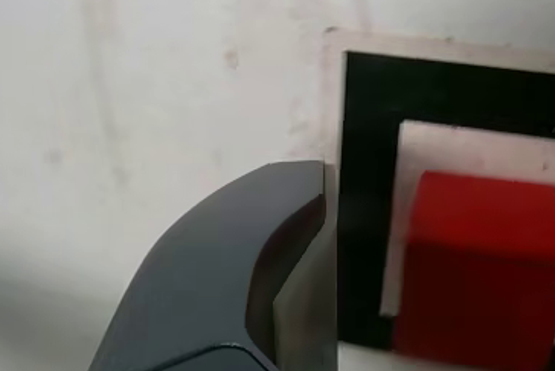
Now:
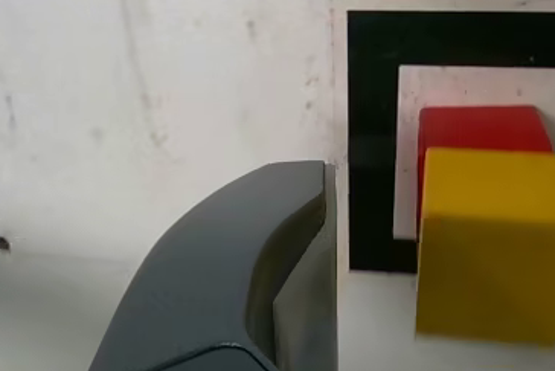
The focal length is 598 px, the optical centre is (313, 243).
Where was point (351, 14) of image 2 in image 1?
[349, 55]
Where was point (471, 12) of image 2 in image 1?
[493, 68]
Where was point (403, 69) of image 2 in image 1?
[406, 126]
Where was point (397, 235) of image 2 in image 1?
[383, 313]
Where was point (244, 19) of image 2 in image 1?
[224, 48]
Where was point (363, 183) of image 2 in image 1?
[350, 249]
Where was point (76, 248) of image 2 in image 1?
[32, 276]
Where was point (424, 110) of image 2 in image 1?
[426, 175]
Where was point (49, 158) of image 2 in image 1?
[5, 177]
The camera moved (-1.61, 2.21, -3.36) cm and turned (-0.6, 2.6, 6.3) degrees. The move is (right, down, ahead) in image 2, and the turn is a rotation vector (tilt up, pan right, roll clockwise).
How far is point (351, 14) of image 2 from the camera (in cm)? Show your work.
Same point in image 1: (349, 55)
Lens distortion: small
Corrected for the turn = (349, 55) rotated by (0.6, -2.6, -6.3) degrees = (301, 47)
Shift in x = 301 - 351 = -50 px
Pixels from centre = 301 - 313 = -12 px
Depth = (focal length * move right - pixels from centre * move ahead) / shift = (598 * (-1.61) - (-12) * (-3.36)) / (-50) = (-962.78 - 40.32) / (-50) = -1003.1 / (-50) = 20.1 cm
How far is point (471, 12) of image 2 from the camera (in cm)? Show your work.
Same point in image 1: (493, 68)
Lens distortion: small
Corrected for the turn = (493, 68) rotated by (0.6, -2.6, -6.3) degrees = (444, 46)
Shift in y = 46 - 12 = 34 px
Pixels from centre = 46 - 243 = -197 px
Depth = (focal length * move down - pixels from centre * move ahead) / shift = (598 * 2.21 - (-197) * (-3.36)) / 34 = (1321.58 - 661.92) / 34 = 659.66 / 34 = 19.4 cm
